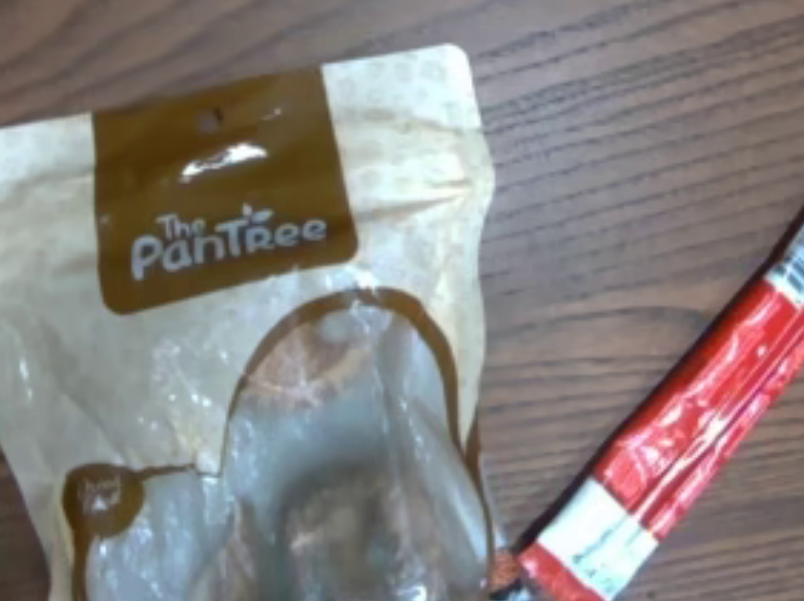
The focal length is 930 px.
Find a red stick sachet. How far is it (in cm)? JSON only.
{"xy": [676, 439], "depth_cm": 28.7}
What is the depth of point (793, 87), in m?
0.312
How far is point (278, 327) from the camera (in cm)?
25.3
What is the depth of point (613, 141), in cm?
30.1
